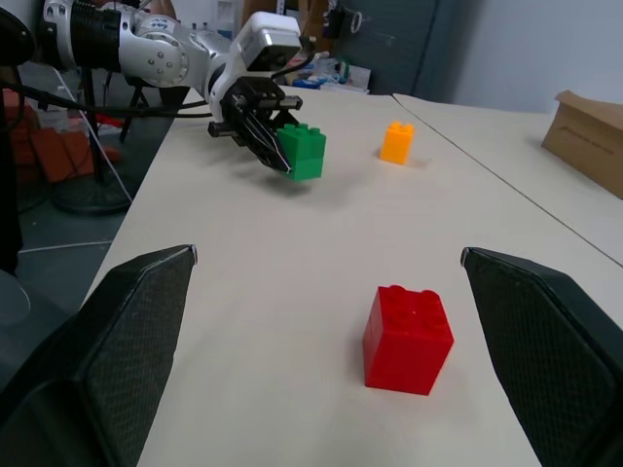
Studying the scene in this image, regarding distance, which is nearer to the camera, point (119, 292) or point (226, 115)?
point (119, 292)

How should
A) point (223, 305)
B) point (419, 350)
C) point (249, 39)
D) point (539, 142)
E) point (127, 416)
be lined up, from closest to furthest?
point (127, 416)
point (419, 350)
point (223, 305)
point (249, 39)
point (539, 142)

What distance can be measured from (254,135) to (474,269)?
0.264m

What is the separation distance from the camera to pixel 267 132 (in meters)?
0.325

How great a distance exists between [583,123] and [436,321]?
0.515 meters

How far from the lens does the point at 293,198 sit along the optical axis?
0.333 meters

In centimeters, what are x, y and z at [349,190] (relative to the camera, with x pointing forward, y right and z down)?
(36.6, 4.0, -3.9)

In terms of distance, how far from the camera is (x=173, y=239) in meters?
0.261

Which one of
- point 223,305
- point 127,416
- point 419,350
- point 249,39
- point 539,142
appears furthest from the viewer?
point 539,142

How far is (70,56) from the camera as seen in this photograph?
0.344 meters

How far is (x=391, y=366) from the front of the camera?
171 millimetres

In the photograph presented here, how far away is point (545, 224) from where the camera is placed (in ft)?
1.183

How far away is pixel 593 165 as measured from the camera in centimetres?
50.0

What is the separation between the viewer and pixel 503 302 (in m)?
0.082

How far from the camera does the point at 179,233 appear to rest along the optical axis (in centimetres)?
26.7

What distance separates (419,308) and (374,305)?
2.3 cm

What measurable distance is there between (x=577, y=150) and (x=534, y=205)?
21.1 cm

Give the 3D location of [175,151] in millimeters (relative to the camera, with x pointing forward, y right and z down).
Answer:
(379, -131, -80)

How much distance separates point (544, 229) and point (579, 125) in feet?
0.934

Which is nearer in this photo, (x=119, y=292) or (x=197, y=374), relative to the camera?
(x=119, y=292)

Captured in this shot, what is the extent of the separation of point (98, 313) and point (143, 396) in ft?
0.060

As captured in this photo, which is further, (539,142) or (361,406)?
(539,142)

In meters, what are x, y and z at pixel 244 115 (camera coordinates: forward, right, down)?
(0.332, -0.054, -0.101)
